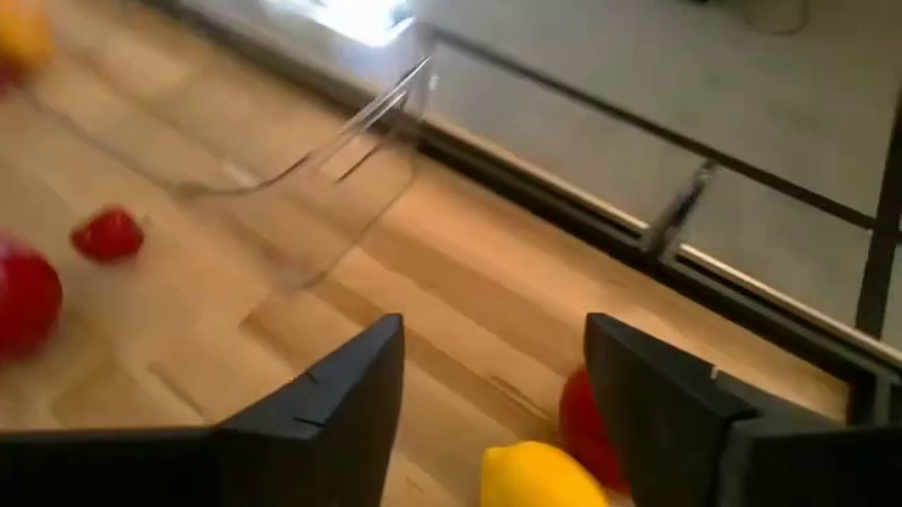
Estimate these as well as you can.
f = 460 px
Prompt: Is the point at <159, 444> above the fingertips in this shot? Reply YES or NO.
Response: NO.

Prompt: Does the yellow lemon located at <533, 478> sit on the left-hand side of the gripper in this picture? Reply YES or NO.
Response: NO.

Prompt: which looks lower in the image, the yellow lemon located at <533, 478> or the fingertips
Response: The yellow lemon located at <533, 478>.

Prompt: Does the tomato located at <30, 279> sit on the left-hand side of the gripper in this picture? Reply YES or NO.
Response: YES.

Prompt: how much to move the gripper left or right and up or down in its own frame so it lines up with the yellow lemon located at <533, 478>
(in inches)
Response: Right 0.8 inches and down 4.3 inches.

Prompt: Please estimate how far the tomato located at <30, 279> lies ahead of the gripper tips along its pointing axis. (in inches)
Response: 4.8 inches.

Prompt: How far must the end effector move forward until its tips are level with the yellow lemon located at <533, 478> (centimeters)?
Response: 6.0 centimeters.

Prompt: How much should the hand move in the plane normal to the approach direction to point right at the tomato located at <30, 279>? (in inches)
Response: Left 9.3 inches and down 1.5 inches.

